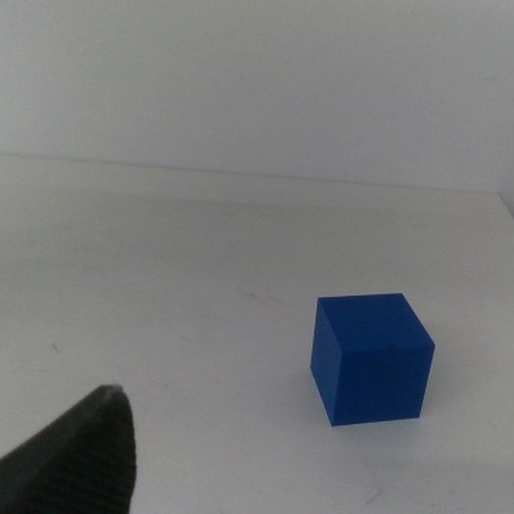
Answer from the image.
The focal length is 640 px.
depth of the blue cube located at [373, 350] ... 12.9 inches.
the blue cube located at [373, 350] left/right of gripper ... Right.
